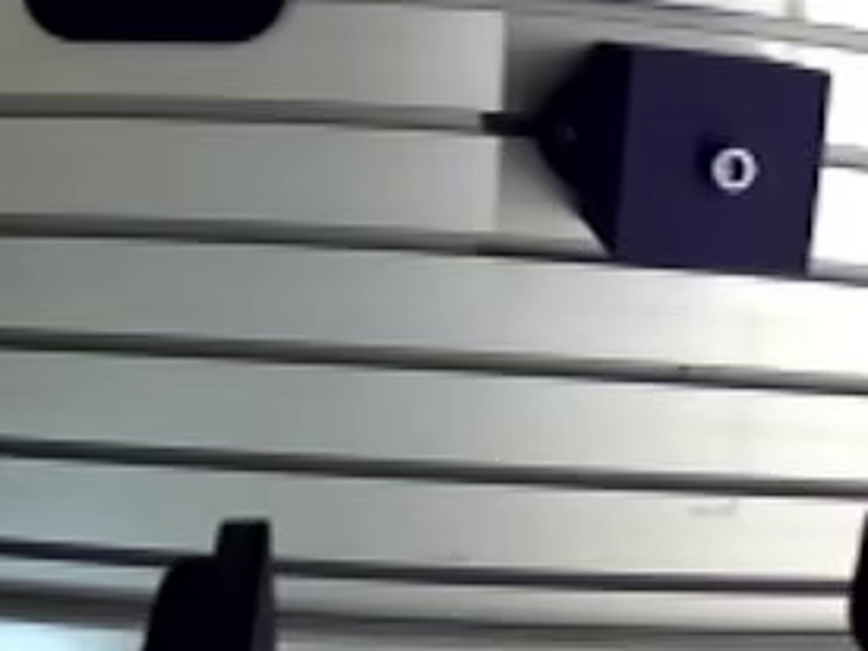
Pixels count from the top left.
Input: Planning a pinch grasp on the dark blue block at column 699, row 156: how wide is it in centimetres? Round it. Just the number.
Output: 8
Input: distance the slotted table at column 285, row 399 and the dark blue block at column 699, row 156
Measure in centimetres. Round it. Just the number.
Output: 20
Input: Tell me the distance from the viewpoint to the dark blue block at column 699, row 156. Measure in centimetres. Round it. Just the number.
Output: 40
